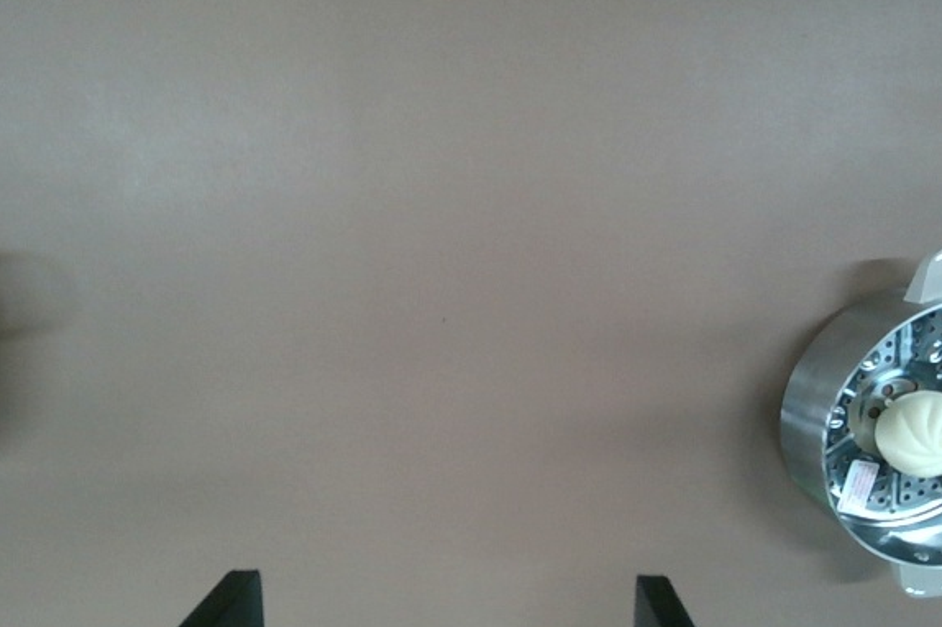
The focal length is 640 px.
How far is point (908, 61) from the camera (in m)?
0.53
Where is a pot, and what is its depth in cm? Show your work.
Position in the image: (916, 360)
Opposite edges: (899, 289), (899, 585)
Span in the image = 585 - 289 = 296 px
Physical span ≈ 26.6 cm
Depth = focal length * physical span / span in the image = 640 * 26.6 / 296 = 57.5 cm
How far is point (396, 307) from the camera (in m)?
0.55
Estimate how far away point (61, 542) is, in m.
0.59
